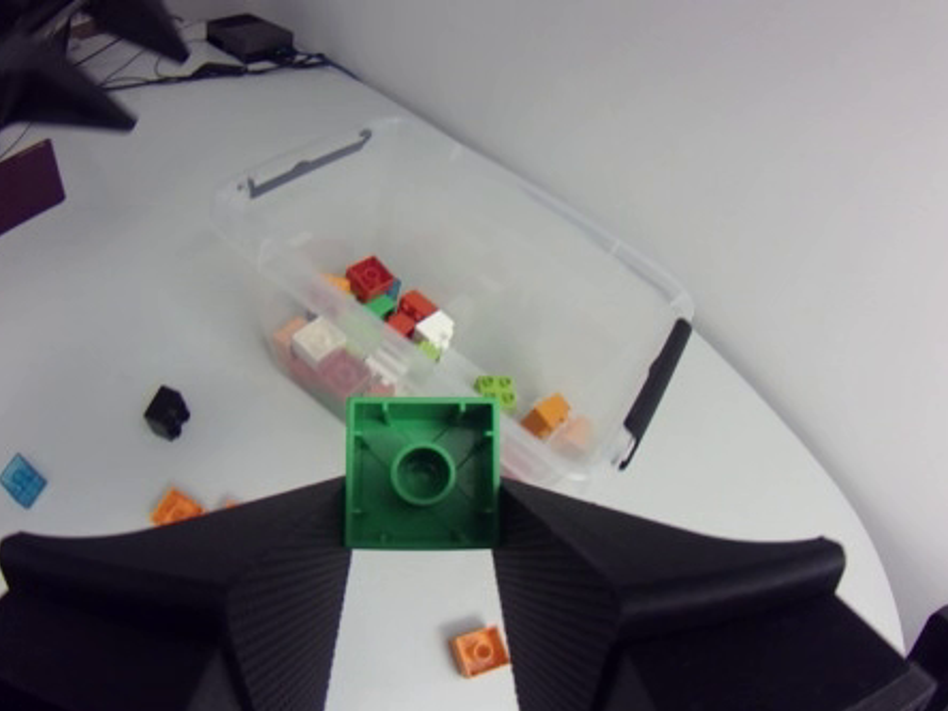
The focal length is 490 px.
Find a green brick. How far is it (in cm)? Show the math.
Location: (421, 479)
Edge pixels: (421, 400), (421, 547)
Size in pixels = 547 − 400 = 147 px
Real size ≈ 3.1 cm
Distance = focal length × real size ÷ size in pixels = 490 × 3.1 ÷ 147 = 10.3 cm
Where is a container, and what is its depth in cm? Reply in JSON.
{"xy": [564, 306], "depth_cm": 36.0}
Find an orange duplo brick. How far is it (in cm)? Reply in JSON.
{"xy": [479, 648], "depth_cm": 28.9}
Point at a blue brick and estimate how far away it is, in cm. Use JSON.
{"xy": [24, 481], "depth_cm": 28.2}
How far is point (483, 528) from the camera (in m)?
0.098
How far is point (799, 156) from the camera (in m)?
0.360
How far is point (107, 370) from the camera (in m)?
0.373
